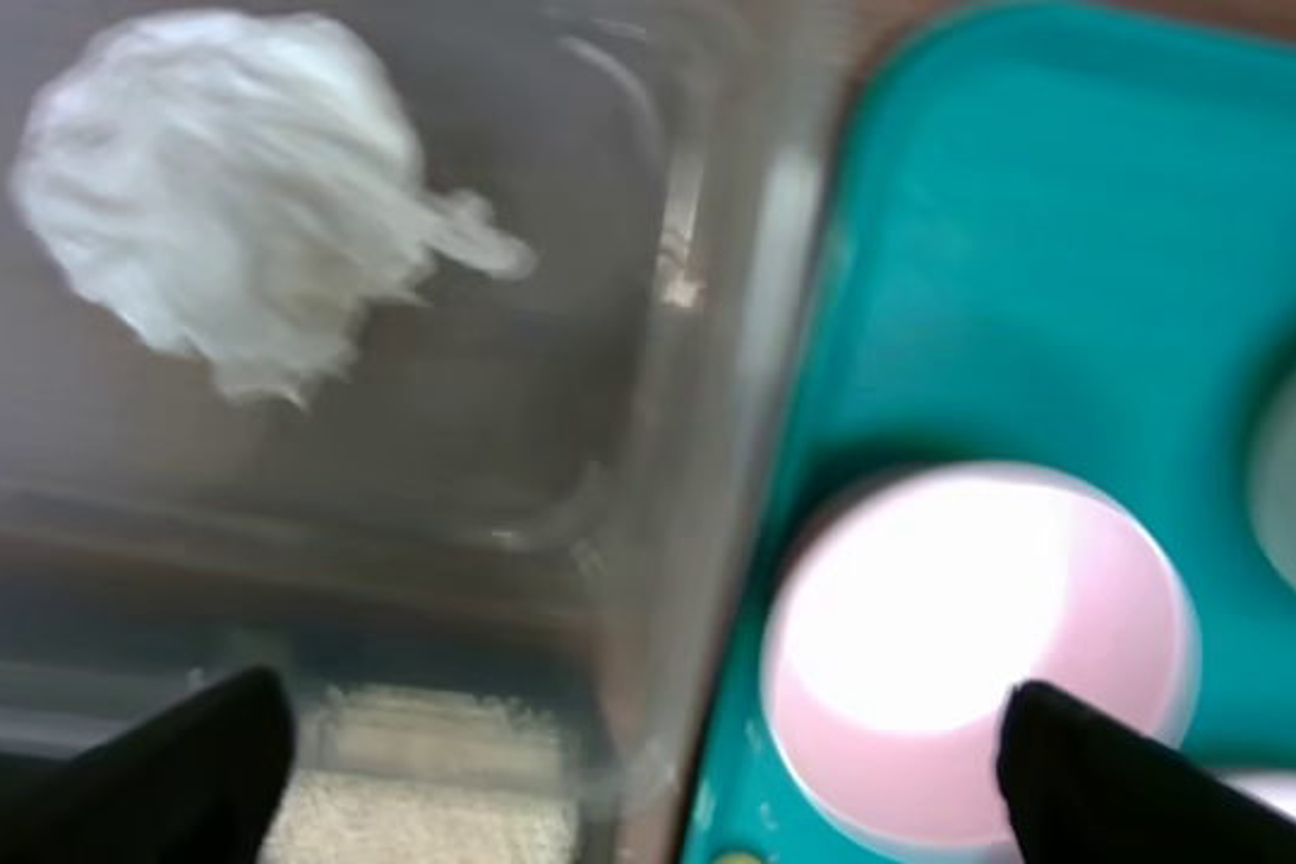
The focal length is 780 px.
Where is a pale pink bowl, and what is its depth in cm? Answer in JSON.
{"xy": [985, 579], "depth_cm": 25.5}
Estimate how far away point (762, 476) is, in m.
0.247
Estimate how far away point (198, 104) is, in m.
0.165
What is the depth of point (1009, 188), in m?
0.232
